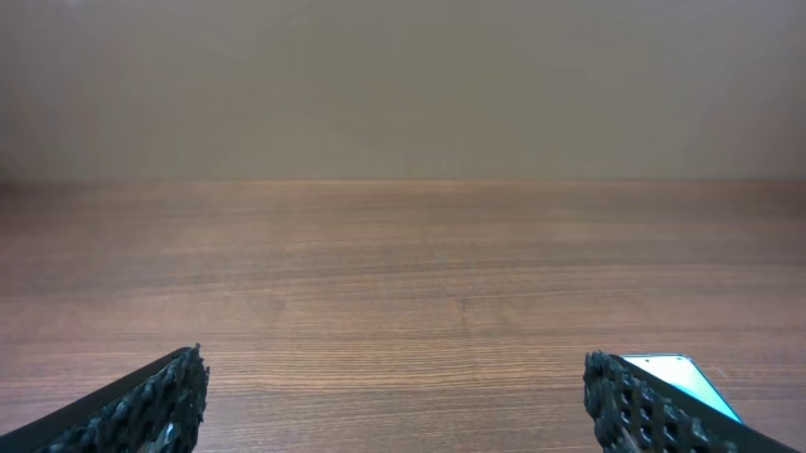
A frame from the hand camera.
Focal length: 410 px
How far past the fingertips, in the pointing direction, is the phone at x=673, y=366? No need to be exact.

16 cm

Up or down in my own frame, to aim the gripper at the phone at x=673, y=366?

Down

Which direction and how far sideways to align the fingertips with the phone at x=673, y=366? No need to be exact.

Right: 21 cm

